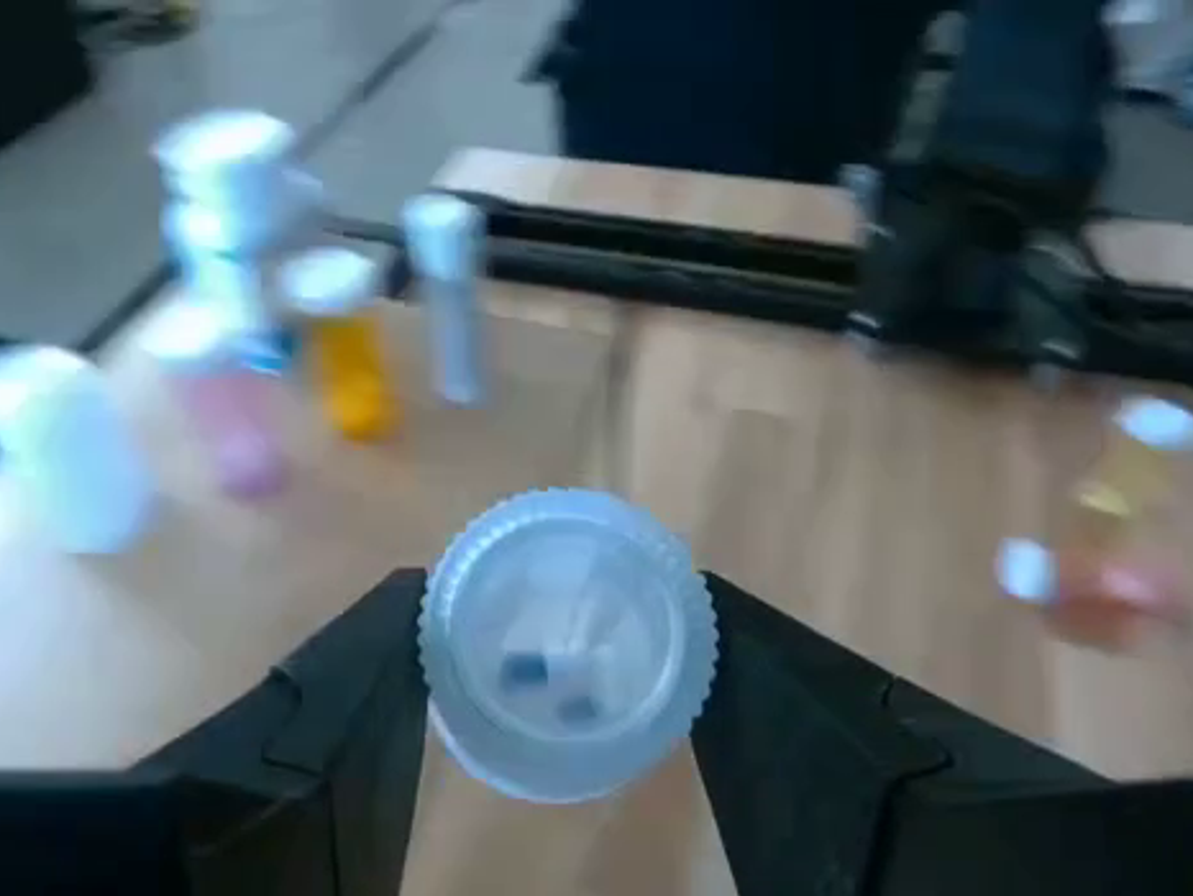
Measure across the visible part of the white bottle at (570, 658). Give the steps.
Physical size ~ 3.5 cm
Endpoints: (547, 490), (591, 800)
Apparent size = sqrt((591 - 547)**2 + (800 - 490)**2) = 313 px
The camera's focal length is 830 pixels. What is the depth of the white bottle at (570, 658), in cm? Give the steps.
Distance = focal length * physical size / apparent size = 830 * 3.5 / 313 = 9.3 cm
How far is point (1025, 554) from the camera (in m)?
0.391
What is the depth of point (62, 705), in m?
0.227
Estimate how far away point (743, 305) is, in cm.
56.2
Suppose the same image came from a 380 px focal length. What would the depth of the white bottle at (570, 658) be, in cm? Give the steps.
Distance = focal length * physical size / apparent size = 380 * 3.5 / 313 = 4.2 cm
